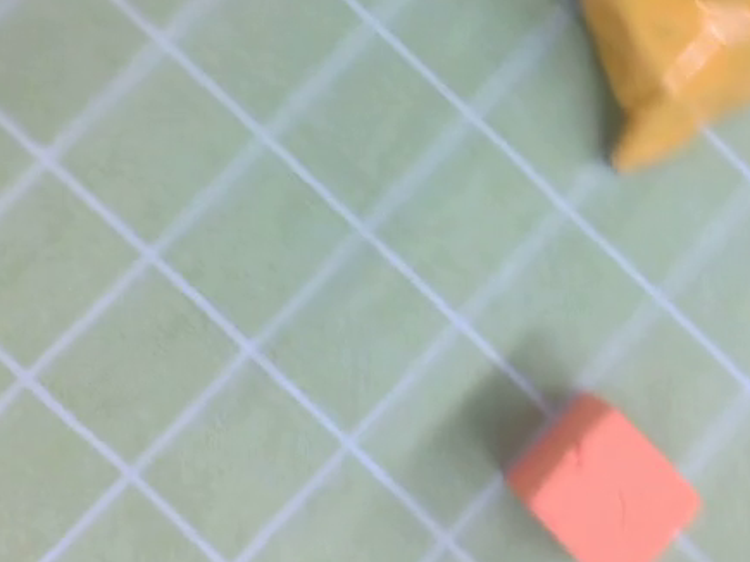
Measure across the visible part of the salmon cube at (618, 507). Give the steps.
True size: about 4.5 cm
Endpoints: (545, 433), (663, 552)
Apparent size = sqrt((663 - 545)^2 + (552 - 433)^2) = 168 px
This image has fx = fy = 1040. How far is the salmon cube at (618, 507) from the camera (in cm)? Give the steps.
Depth = focal length * true size / apparent size = 1040 * 4.5 / 168 = 27.9 cm
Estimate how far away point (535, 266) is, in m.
0.311
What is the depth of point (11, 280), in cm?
29.8
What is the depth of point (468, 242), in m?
0.310
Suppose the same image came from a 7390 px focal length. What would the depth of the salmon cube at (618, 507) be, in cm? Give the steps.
Depth = focal length * true size / apparent size = 7390 * 4.5 / 168 = 197.9 cm
